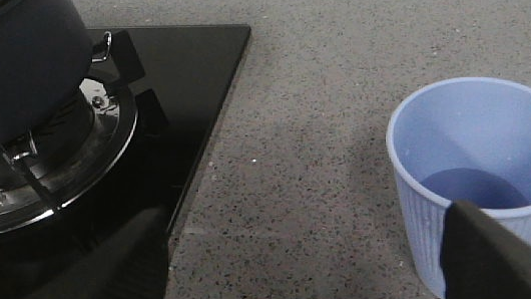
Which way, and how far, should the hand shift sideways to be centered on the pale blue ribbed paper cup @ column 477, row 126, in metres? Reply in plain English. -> Laterally, the pale blue ribbed paper cup @ column 477, row 126 lies away from the gripper tips by 0.090 metres right.
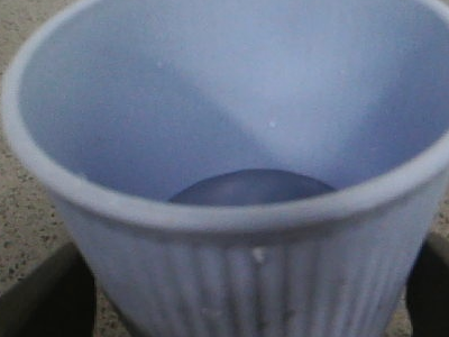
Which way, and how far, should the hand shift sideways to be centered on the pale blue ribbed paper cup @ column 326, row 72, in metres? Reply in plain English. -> Laterally, the pale blue ribbed paper cup @ column 326, row 72 lies away from the gripper tips by 0.014 metres right.
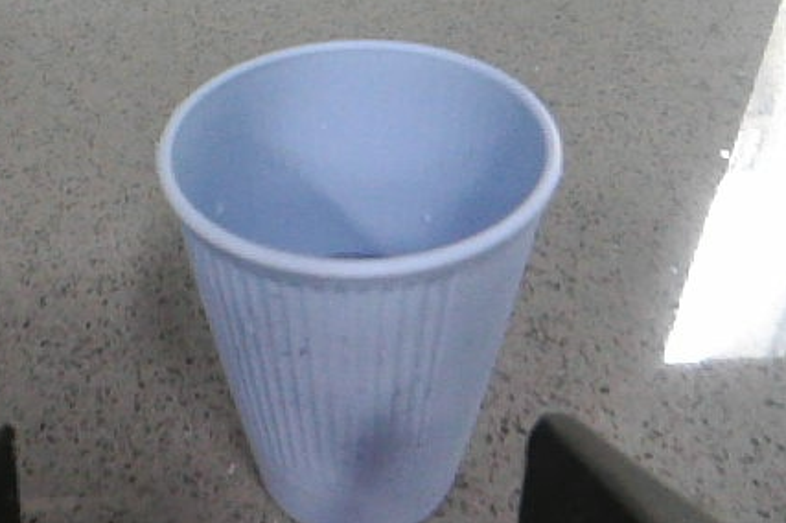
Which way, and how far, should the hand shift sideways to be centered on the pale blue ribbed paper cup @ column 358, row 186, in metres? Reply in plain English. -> Laterally, the pale blue ribbed paper cup @ column 358, row 186 lies away from the gripper tips by 0.022 metres right.
